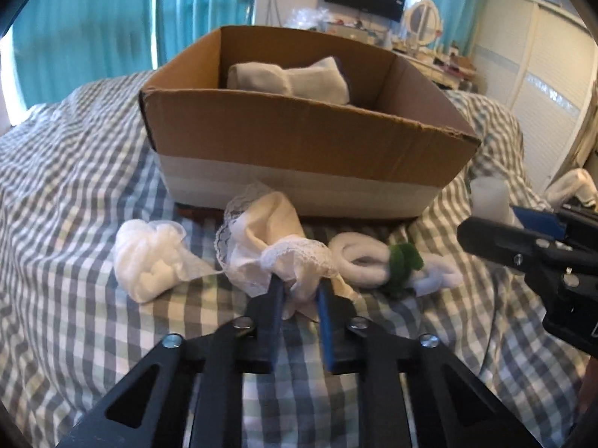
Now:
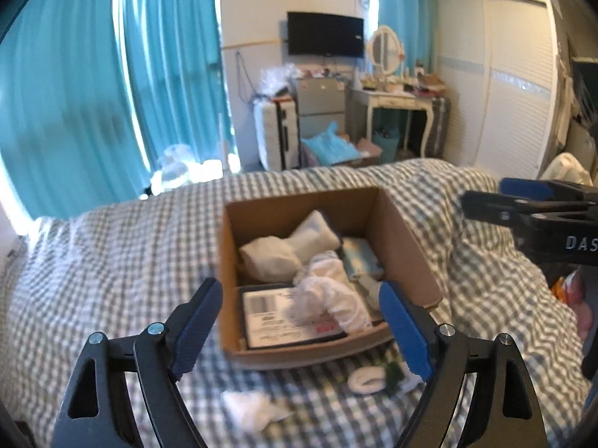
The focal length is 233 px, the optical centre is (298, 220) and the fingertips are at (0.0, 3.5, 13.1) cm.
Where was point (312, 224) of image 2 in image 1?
[322, 63]
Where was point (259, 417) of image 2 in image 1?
[152, 265]
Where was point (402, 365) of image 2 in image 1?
[419, 245]
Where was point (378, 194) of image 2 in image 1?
[395, 60]
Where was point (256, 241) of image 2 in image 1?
[249, 62]
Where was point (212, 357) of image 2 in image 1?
[143, 191]
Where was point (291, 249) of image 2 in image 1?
[286, 73]
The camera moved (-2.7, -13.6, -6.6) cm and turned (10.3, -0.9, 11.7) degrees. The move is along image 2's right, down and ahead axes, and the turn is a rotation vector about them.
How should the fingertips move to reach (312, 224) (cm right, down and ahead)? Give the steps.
Same point in image 1: (322, 63)
Lens distortion: too large to triangulate
Depth ≈ 29.5 cm
Right of the camera = (x - centre x) · depth / focal length = (312 - 298) · 29.5 / 233 = 1.8 cm
Down from the camera = (y - centre y) · depth / focal length = (224 - 220) · 29.5 / 233 = 0.5 cm
From the fingertips = (right, down, depth) - fingertips = (1.8, 0.5, 29.5) - (0.0, 3.5, 13.1) = (1.8, -3.0, 16.4) cm
Would the fingertips close on that exact spot? no
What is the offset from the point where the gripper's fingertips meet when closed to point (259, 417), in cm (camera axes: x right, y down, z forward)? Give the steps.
Same point in image 1: (152, 265)
Lens distortion: significant, but it mostly cancels in the depth
Without the rotation = (152, 265) rotated by (-10.3, 0.9, -11.7) degrees = (165, 340)
Parallax in x = 165 - 259 = -94 px
Pixels from centre = 165 - 298 = -133 px
Depth = (focal length · move right - pixels from centre · move ahead) / parallax = (233 · (-2.7) - (-133) · (-6.6)) / (-94) = (-629.1 - 877.8) / (-94) = -1506.9 / (-94) = 16.0 cm
Right of the camera ≈ -3.7 cm
Down from the camera ≈ 18.9 cm
From the fingertips = (right, down, depth) - fingertips = (-3.7, 18.9, 16.0) - (0.0, 3.5, 13.1) = (-3.7, 15.4, 2.9) cm
Would the fingertips close on that exact spot? no
